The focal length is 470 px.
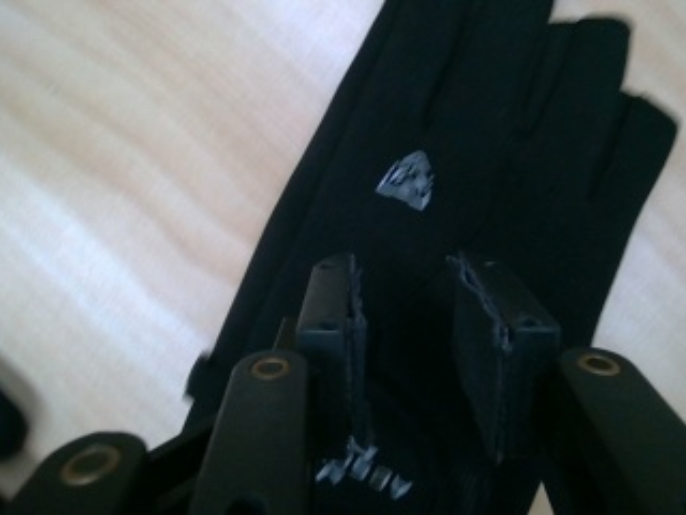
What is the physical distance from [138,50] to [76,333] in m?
0.09

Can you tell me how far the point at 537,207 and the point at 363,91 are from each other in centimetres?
6.4

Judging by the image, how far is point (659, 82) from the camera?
15.0cm

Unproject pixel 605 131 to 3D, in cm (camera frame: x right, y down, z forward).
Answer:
(8.2, -3.9, 14.0)

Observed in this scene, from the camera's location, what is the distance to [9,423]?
13.9 cm

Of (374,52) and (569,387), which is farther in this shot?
(374,52)

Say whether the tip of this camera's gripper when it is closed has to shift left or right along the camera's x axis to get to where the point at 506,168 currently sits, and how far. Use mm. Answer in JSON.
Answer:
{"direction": "right", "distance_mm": 36}

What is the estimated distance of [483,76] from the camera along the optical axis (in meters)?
0.14

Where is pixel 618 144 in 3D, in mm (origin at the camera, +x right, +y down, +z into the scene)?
(87, -35, 142)

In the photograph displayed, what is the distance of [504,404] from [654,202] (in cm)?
11.4

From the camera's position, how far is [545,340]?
0.07 meters

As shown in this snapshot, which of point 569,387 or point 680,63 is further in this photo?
point 680,63

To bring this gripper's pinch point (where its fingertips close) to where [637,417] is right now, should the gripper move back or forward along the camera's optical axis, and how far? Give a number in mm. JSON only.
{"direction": "back", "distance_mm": 56}

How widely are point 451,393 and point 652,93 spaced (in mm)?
120

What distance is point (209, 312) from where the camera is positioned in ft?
0.48

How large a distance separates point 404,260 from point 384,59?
6.4 centimetres

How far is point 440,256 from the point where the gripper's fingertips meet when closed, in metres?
0.03

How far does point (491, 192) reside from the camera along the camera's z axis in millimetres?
138

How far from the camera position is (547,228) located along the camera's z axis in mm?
137

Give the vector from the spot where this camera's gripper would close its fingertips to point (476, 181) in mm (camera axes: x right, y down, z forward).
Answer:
(26, -29, 26)

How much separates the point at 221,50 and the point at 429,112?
71 millimetres

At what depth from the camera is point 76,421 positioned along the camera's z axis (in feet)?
0.47

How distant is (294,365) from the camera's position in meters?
0.07

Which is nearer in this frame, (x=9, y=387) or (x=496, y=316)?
(x=496, y=316)

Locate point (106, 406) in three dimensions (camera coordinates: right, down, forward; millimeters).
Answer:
(-72, 45, 145)
